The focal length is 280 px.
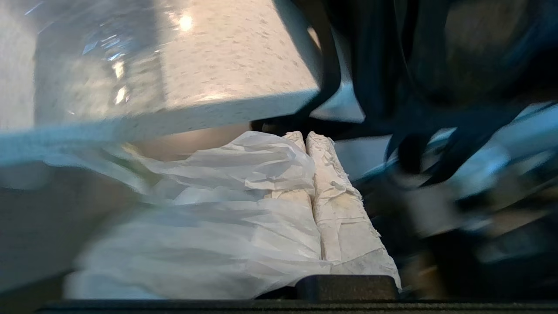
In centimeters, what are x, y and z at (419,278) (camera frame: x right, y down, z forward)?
(57.0, 48.5, 114.5)

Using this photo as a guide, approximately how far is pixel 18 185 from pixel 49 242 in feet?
0.69

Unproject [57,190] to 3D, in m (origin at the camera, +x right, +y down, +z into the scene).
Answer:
(-0.705, 0.100, 0.888)

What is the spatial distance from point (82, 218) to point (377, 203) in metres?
1.08

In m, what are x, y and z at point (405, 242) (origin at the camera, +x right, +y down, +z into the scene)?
(0.517, 0.344, 1.162)

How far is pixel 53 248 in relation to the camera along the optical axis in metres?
0.83

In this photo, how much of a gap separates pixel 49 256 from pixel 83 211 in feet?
0.48

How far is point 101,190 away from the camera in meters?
0.93

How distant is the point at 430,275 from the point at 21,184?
1497 mm

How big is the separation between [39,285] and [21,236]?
0.15 meters

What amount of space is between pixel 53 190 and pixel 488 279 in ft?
4.84

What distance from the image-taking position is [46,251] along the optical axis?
82.5 centimetres

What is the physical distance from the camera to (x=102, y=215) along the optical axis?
0.90 meters

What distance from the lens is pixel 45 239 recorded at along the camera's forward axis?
83.4 centimetres

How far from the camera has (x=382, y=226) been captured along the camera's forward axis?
1.15 m

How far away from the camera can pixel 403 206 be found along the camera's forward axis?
3.773ft

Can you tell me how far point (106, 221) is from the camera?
902 millimetres

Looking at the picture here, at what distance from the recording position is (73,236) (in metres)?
0.86
